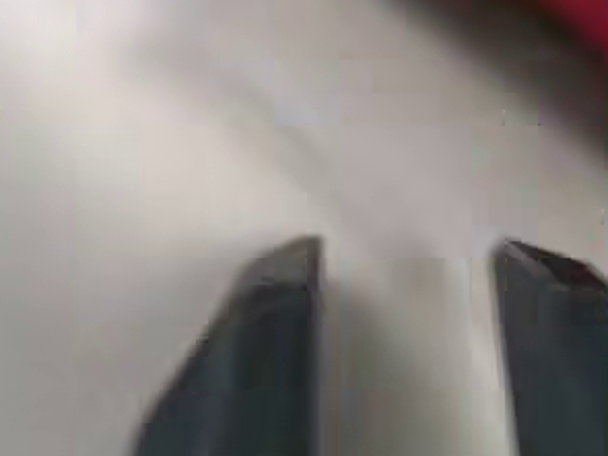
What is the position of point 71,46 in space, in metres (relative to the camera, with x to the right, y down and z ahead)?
(-0.035, -0.027, 0.123)

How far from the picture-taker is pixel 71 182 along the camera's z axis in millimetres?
114

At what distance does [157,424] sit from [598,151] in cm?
10.6

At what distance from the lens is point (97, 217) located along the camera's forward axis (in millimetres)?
112

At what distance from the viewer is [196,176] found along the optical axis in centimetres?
12.0

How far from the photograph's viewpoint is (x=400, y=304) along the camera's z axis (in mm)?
118

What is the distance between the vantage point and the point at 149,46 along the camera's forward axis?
12.7cm

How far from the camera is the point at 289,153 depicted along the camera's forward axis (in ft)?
0.414

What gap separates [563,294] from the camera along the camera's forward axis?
0.079 meters

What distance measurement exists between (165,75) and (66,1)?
0.019 m

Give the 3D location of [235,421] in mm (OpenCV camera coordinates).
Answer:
(-5, 16, 67)

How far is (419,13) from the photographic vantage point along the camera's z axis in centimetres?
14.6

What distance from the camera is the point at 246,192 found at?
12.1cm

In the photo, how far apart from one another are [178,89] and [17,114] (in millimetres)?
24

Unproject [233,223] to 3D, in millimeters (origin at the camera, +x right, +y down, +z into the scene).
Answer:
(-10, -1, 118)
